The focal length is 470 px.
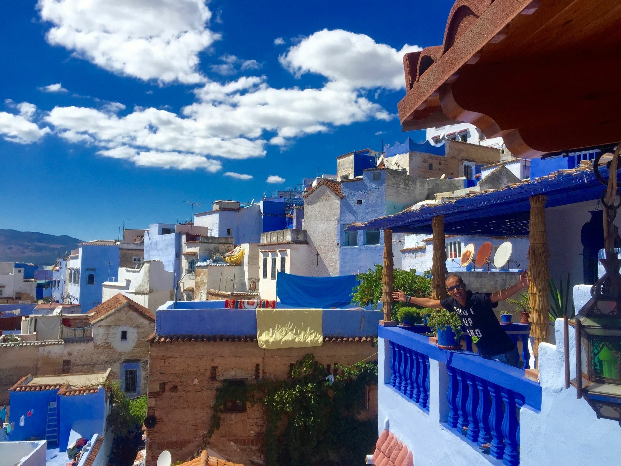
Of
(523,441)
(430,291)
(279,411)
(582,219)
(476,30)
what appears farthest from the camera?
(279,411)

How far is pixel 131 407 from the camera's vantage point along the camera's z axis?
21.6 meters

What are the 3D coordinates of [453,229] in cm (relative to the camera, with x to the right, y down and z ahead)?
(303, -7, 989)

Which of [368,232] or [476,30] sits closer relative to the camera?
[476,30]

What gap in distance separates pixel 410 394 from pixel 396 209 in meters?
22.4

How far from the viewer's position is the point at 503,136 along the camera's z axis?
7.19 feet

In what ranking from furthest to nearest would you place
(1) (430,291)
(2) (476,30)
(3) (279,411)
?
(3) (279,411), (1) (430,291), (2) (476,30)

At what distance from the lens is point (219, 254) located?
121 ft

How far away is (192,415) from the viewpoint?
37.4 feet

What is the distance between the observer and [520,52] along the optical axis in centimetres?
174

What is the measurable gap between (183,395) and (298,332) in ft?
10.5

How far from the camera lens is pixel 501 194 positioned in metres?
5.23

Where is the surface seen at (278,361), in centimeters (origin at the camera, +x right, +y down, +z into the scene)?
(-81, 330, 1198)

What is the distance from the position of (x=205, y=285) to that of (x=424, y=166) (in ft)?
59.5

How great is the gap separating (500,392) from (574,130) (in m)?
2.78

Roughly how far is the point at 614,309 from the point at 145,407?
2362 centimetres

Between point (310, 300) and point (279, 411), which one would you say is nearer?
point (279, 411)

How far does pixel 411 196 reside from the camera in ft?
94.2

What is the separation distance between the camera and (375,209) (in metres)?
27.9

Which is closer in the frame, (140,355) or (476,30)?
(476,30)

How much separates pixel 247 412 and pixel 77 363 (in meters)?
16.2

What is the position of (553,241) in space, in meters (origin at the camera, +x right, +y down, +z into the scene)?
(4.49, 0.15, 8.64)

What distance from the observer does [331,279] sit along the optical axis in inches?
719
